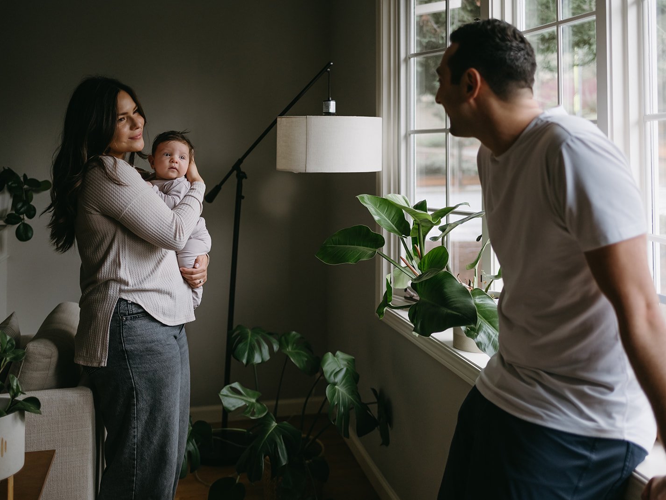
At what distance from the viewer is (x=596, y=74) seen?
1608mm

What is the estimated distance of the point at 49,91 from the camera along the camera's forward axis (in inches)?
138

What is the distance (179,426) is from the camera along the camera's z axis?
2260 mm

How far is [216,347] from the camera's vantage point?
3.84 meters

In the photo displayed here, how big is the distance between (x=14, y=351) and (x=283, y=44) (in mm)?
2540

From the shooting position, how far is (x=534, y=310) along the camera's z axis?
3.75 feet

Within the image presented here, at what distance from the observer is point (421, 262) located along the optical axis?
2.01m

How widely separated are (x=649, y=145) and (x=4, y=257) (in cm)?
331

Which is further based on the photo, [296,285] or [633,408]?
[296,285]

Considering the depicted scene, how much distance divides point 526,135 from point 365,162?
5.00ft

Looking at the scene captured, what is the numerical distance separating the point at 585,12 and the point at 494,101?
0.82 meters

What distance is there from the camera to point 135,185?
1922mm

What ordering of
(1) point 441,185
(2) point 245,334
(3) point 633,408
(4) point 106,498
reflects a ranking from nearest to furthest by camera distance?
(3) point 633,408 < (4) point 106,498 < (1) point 441,185 < (2) point 245,334

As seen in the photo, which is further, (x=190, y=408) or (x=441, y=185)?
(x=190, y=408)

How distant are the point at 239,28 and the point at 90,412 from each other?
98.2 inches

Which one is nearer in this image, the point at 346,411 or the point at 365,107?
the point at 346,411

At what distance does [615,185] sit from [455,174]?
1536 millimetres

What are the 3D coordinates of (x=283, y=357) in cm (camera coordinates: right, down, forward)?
(-32, 69, 395)

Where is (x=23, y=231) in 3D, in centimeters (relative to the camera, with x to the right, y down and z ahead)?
(-170, -10, 341)

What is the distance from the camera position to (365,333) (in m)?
3.20

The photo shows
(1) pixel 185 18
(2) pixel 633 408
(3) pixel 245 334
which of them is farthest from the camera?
(1) pixel 185 18

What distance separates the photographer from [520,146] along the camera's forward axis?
1.12 m

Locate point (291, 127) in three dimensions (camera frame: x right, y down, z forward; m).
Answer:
(-0.17, -0.52, 2.59)
